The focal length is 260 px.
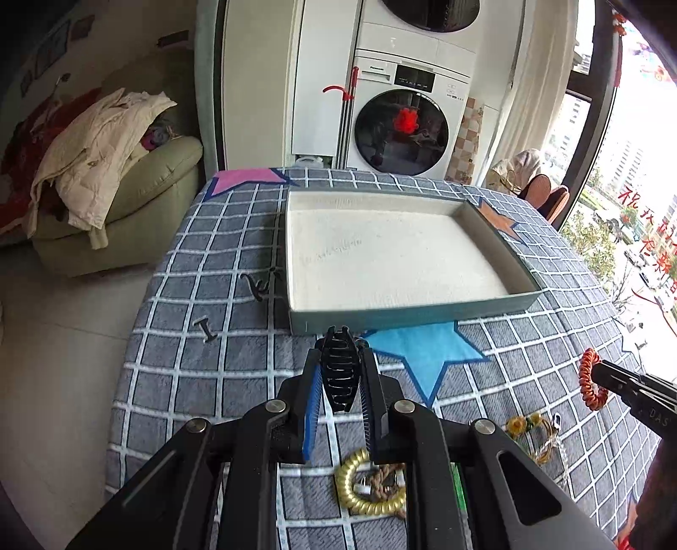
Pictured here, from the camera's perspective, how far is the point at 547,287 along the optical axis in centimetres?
30.6

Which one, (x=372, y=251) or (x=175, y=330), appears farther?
(x=372, y=251)

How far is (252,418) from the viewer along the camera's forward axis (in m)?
0.07

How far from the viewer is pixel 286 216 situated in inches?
11.41

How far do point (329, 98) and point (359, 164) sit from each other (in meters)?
0.39

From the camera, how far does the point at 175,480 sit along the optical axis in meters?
0.04

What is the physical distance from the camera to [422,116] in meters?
1.05

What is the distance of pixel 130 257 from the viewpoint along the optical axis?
791 millimetres

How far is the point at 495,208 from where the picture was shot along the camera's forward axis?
46.4 cm

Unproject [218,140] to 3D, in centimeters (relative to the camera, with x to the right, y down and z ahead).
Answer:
(-50.6, -61.8, 86.7)

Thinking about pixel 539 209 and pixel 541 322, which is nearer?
pixel 541 322

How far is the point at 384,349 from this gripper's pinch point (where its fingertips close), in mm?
99

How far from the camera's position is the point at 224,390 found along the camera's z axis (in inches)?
7.08

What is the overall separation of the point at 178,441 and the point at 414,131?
4.636 feet

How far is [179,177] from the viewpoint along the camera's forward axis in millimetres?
715

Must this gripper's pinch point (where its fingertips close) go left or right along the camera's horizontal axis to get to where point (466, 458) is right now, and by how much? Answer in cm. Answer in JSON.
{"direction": "right", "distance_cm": 3.7}

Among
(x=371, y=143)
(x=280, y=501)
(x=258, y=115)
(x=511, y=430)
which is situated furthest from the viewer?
(x=371, y=143)

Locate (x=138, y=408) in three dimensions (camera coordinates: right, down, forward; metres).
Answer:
(-0.168, 0.098, 0.151)

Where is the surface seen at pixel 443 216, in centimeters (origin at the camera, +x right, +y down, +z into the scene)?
(16.8, -11.9, 39.5)

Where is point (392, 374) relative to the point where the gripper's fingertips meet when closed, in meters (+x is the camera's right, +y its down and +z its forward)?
(0.042, 0.035, 0.074)

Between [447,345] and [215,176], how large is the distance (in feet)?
1.55

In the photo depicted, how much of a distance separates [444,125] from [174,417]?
148.5cm

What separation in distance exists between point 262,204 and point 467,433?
1.248 feet

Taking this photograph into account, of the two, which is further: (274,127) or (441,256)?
(274,127)

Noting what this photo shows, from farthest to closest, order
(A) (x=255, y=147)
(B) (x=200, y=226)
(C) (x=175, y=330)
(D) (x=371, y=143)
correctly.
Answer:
1. (D) (x=371, y=143)
2. (A) (x=255, y=147)
3. (B) (x=200, y=226)
4. (C) (x=175, y=330)

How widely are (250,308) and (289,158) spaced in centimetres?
112.6

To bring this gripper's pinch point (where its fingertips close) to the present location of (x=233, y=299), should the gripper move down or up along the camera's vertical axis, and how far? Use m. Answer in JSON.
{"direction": "up", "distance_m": 0.025}
